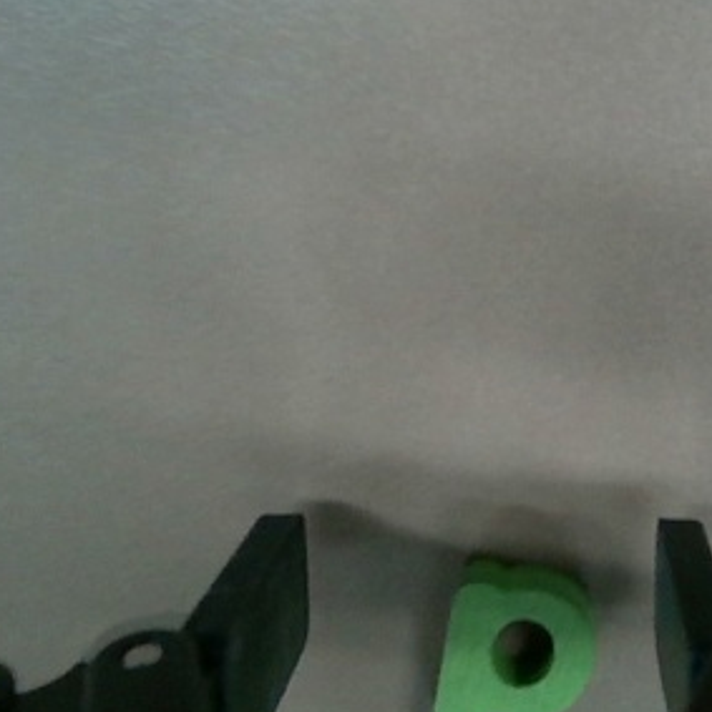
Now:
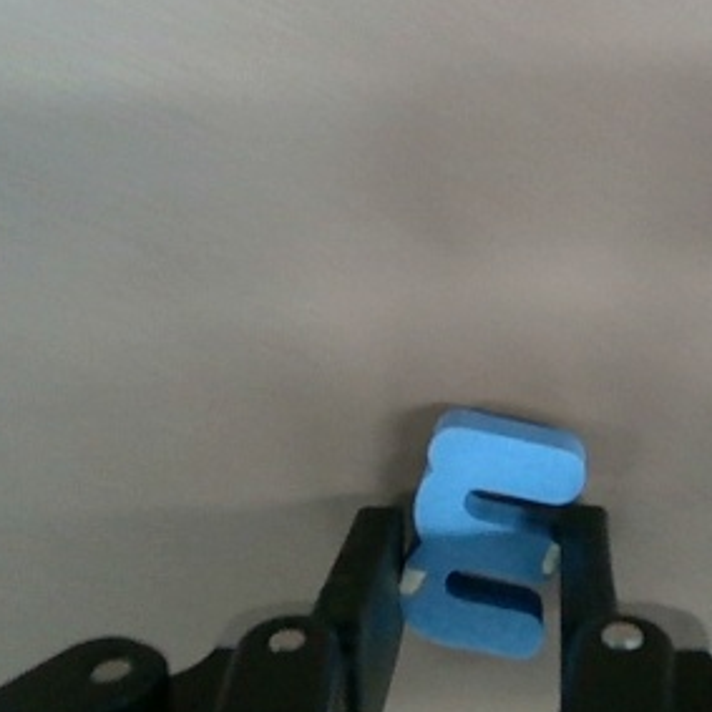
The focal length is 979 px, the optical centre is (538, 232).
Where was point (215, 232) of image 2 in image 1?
[294, 475]
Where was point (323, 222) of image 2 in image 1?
[400, 490]
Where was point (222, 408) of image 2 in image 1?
hidden
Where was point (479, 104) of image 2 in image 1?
[575, 420]
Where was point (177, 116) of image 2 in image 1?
[289, 362]
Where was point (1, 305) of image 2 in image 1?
[67, 492]
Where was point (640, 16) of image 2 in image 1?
out of view
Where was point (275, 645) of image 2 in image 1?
on the gripper
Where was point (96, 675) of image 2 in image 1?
on the gripper
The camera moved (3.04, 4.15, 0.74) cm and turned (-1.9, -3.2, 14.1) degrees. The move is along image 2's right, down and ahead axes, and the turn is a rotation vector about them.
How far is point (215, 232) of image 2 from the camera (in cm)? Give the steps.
Match in image 1: (294, 475)
Lens distortion: small
With the camera's turn undone = (294, 475) rotated by (1.9, 3.2, -14.1) degrees = (414, 483)
Disparity in y = 483 − 232 = 251 px
Pixels from centre = 483 − 232 = 251 px
Depth = (focal length × move down − pixels from centre × move ahead) / disparity = (979 × 4.15 − 251 × 0.74) / 251 = (4062.85 − 185.74) / 251 = 3877.11 / 251 = 15.4 cm
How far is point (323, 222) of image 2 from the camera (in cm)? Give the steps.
Match in image 1: (400, 490)
Lens distortion: small
With the camera's turn undone = (400, 490) rotated by (1.9, 3.2, -14.1) degrees = (518, 474)
Disparity in y = 474 − 222 = 252 px
Pixels from centre = 474 − 232 = 242 px
Depth = (focal length × move down − pixels from centre × move ahead) / disparity = (979 × 4.15 − 242 × 0.74) / 252 = (4062.85 − 179.08) / 252 = 3883.77 / 252 = 15.4 cm
